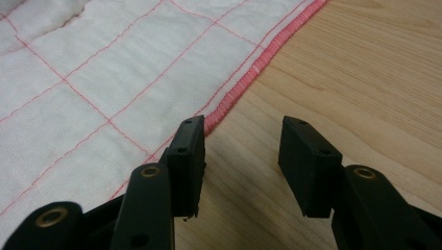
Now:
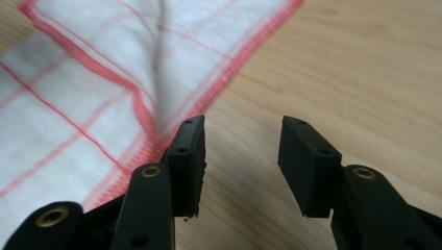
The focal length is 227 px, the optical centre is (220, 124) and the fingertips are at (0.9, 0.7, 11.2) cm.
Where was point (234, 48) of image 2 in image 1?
[266, 37]
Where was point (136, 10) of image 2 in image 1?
out of view
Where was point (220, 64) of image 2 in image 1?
[252, 54]
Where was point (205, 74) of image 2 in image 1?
[237, 64]
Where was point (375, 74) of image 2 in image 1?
[424, 75]
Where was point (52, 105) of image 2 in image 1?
[86, 98]
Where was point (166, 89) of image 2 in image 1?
[195, 77]
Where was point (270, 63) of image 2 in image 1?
[307, 56]
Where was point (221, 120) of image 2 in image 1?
[254, 115]
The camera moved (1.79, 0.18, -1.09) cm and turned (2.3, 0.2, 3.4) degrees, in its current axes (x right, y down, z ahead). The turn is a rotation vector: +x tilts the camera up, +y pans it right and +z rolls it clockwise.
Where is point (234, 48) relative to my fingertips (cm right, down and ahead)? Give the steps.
In image 1: (266, 37)
Lens distortion: small
Without the rotation = (266, 37) rotated by (-2.3, -0.2, -3.4) degrees = (260, 45)
Shift in x = 260 - 234 = 26 px
Pixels from centre = 260 - 220 = 40 px
Depth = (focal length * move right - pixels from centre * move ahead) / shift = (227 * 1.79 - 40 * (-1.09)) / 26 = (406.33 - (-43.6)) / 26 = 449.93 / 26 = 17.3 cm
Right of the camera = (x - centre x) * depth / focal length = (234 - 220) * 17.3 / 227 = 1.1 cm
Down from the camera = (y - centre y) * depth / focal length = (48 - 124) * 17.3 / 227 = -5.8 cm
From the fingertips = (right, down, depth) - fingertips = (1.1, -5.8, 17.3) - (0.9, 0.7, 11.2) = (0.2, -6.5, 6.1) cm
Between the fingers? no
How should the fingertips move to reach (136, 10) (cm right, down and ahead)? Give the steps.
In image 1: out of view, so can't triangulate
Estimated depth ≈ 17.7 cm
Right of the camera = (x - centre x) * depth / focal length = (136 - 220) * 17.7 / 227 = -6.5 cm
Down from the camera = (y - centre y) * depth / focal length = (10 - 124) * 17.7 / 227 = -8.9 cm
From the fingertips = (right, down, depth) - fingertips = (-6.5, -8.9, 17.7) - (0.9, 0.7, 11.2) = (-7.4, -9.6, 6.5) cm
Between the fingers? no
